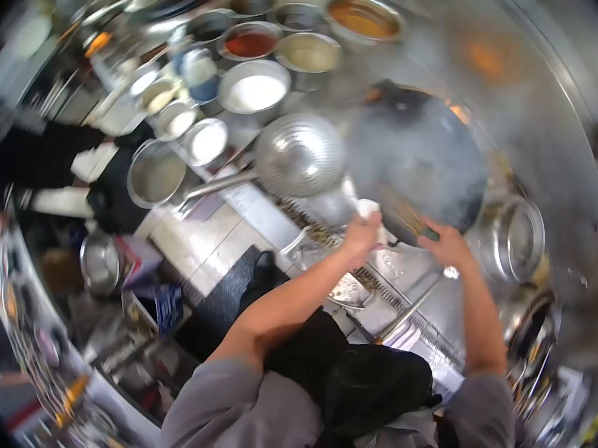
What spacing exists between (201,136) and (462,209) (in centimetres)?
72.7

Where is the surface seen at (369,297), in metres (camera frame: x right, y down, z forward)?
(0.201, 0.212, 0.634)

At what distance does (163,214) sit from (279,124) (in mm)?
1116

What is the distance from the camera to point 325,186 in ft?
2.080

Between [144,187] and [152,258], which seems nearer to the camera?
[144,187]

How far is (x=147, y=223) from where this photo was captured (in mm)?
1322

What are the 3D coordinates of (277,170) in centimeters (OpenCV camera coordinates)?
(-5.7, -14.2, 61.5)

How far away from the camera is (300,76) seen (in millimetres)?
631

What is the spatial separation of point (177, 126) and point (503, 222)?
1129 mm

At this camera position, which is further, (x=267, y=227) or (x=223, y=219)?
(x=223, y=219)

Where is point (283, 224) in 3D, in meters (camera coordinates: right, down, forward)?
(-0.041, 0.002, 0.628)

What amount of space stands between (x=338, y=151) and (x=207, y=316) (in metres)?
1.274

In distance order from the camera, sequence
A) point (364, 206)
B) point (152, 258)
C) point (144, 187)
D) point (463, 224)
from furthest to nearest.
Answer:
point (152, 258) > point (144, 187) > point (463, 224) > point (364, 206)

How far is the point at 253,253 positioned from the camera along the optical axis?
55.14 inches

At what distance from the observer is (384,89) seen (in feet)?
1.905

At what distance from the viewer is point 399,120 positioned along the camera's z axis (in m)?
0.580

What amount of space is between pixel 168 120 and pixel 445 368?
4.161ft

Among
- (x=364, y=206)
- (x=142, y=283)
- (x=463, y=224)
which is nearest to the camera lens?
(x=364, y=206)

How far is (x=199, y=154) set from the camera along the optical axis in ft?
1.758

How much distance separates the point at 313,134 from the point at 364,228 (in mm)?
321

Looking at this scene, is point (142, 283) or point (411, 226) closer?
point (411, 226)

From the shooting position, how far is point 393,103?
0.580 meters

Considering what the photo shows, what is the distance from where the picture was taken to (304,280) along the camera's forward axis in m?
0.383
